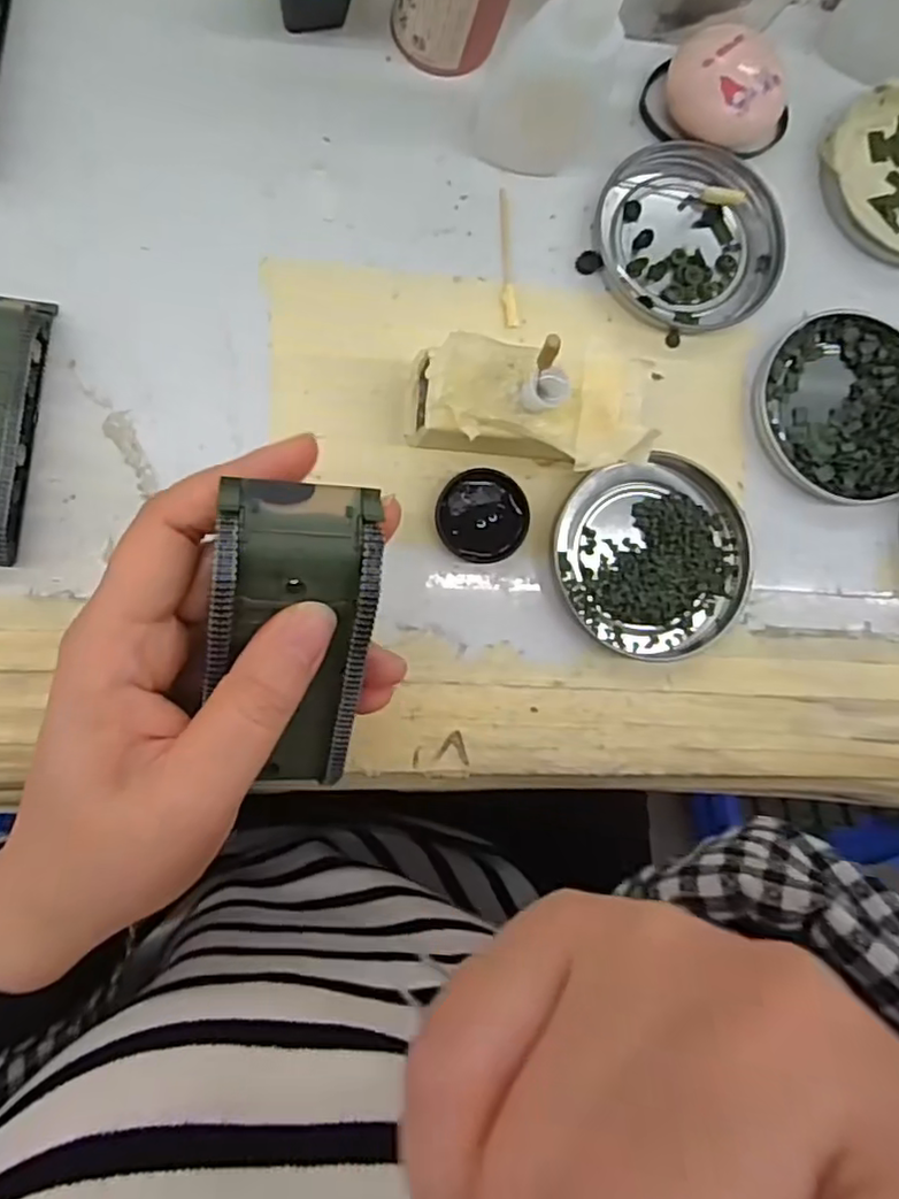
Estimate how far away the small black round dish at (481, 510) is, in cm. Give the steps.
Opposite edges: (481, 467), (481, 565)
Actual span ≈ 3.8 cm
Span in pixels = 565 - 467 = 98 px
Focal length ≈ 710 px
Distance from the camera = focal length × actual span / span in pixels = 710 × 3.8 / 98 = 27.5 cm
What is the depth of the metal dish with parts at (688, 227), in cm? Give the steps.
Opposite edges: (676, 141), (676, 338)
Actual span ≈ 8.2 cm
Span in pixels = 338 - 141 = 197 px
Distance from the camera = focal length × actual span / span in pixels = 710 × 8.2 / 197 = 29.6 cm
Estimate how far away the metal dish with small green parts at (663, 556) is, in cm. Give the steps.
Opposite edges: (651, 451), (651, 661)
Actual span ≈ 8.3 cm
Span in pixels = 661 - 451 = 210 px
Distance from the camera = focal length × actual span / span in pixels = 710 × 8.3 / 210 = 28.1 cm
